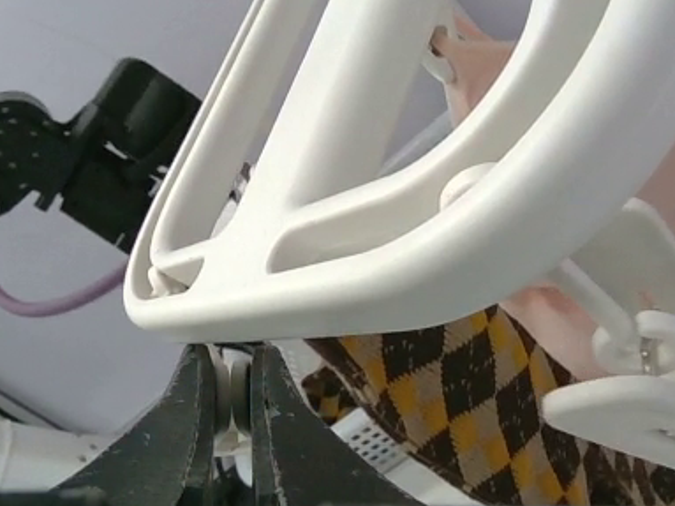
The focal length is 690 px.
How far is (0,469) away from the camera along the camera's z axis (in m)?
0.47

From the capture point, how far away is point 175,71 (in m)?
0.68

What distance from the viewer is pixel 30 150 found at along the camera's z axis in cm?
41.9

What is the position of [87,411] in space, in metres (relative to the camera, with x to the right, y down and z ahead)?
(-0.340, 0.216, 0.903)

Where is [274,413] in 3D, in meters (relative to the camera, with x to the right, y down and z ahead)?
(-0.010, 0.026, 0.111)

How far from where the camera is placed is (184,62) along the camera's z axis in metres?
0.68

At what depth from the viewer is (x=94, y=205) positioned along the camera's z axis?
460 mm

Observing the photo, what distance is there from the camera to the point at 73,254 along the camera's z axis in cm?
77.1

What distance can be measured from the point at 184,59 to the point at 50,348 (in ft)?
1.34

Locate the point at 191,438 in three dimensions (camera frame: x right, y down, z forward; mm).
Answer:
(-22, 28, 102)

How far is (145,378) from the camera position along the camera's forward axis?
888 millimetres

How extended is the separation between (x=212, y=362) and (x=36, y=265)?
0.71m

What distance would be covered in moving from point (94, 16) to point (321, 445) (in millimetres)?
641

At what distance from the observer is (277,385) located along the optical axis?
0.13 metres

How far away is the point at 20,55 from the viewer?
0.65 meters
